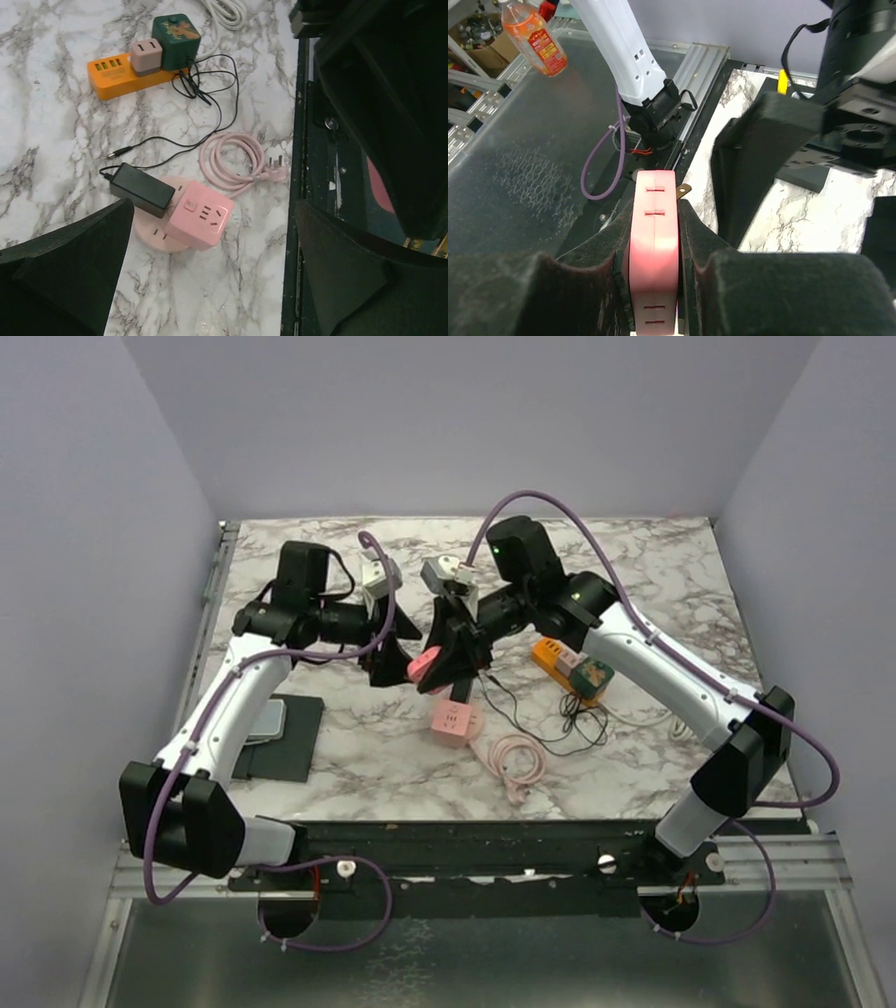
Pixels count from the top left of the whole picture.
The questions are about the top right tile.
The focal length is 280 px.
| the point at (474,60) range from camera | 74.0 in |
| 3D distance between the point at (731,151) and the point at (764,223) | 12.5 in |
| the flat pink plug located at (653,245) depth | 3.6 in |
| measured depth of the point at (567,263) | 2.6 in |
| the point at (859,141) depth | 5.9 in |
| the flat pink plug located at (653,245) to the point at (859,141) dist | 5.1 in |
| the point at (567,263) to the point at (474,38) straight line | 98.3 in |
